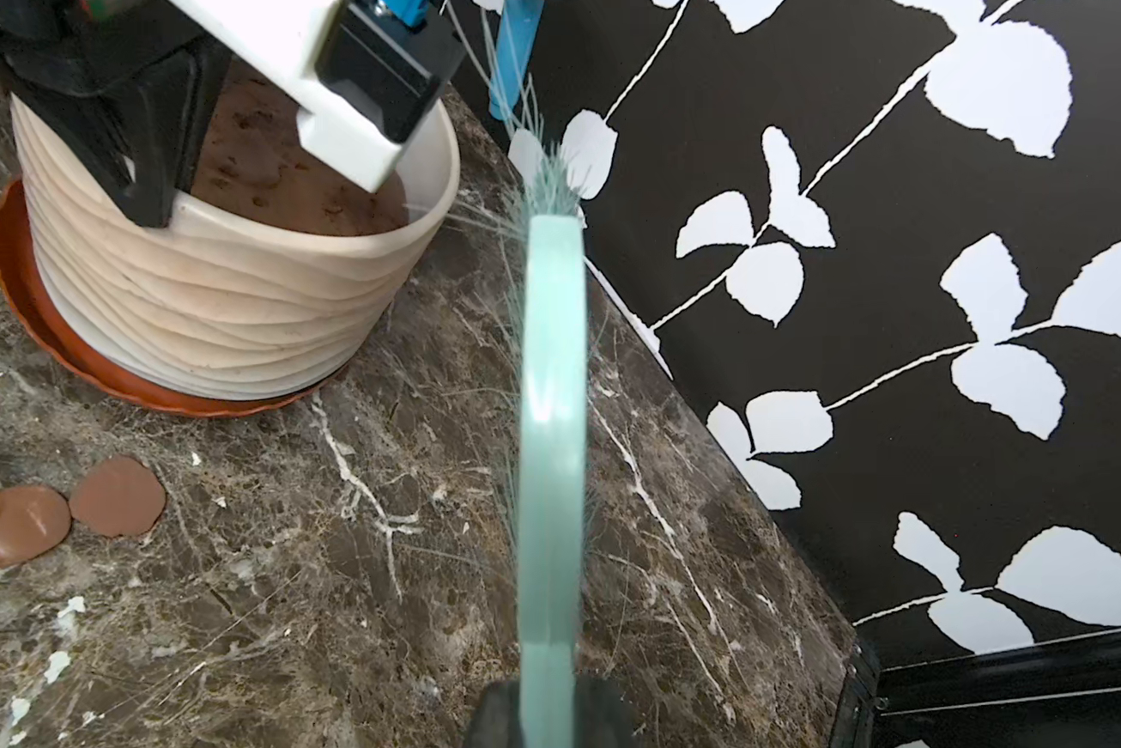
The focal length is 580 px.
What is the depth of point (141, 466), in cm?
32.9
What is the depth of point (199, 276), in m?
0.256
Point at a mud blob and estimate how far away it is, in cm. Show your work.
Location: (18, 524)
Opposite edges: (1, 490), (16, 564)
Size in the image = sqrt((16 - 1)^2 + (564 - 490)^2) = 76 px
True size ≈ 3.6 cm
Depth = focal length * true size / size in the image = 580 * 3.6 / 76 = 27.5 cm
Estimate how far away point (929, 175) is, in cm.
48.4
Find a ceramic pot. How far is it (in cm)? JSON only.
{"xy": [230, 306], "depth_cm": 27.3}
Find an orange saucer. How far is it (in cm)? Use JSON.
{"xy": [46, 327], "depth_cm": 32.0}
